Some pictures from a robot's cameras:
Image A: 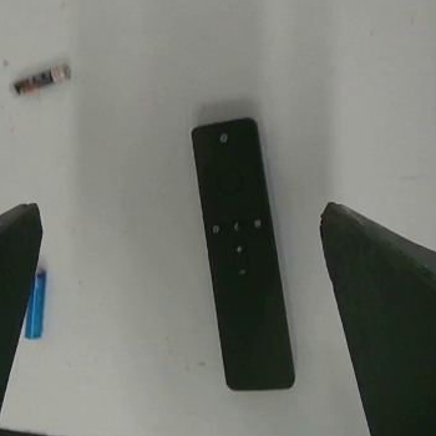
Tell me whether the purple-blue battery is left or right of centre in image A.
left
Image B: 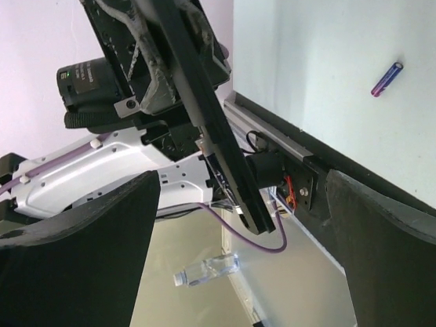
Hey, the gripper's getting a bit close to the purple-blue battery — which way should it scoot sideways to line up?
right
